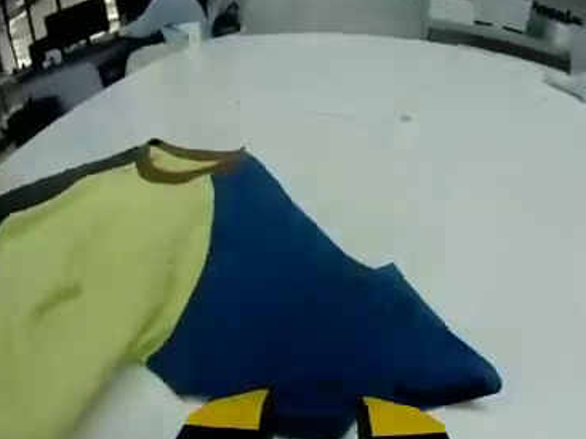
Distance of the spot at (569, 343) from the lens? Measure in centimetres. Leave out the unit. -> 14.9
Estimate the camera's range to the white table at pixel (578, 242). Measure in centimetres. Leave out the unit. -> 21.0
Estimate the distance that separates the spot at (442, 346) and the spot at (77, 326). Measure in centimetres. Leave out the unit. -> 23.8
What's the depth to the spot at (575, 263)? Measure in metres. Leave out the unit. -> 0.195
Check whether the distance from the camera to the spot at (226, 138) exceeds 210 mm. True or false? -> True.
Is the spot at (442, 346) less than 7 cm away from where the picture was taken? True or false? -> False.
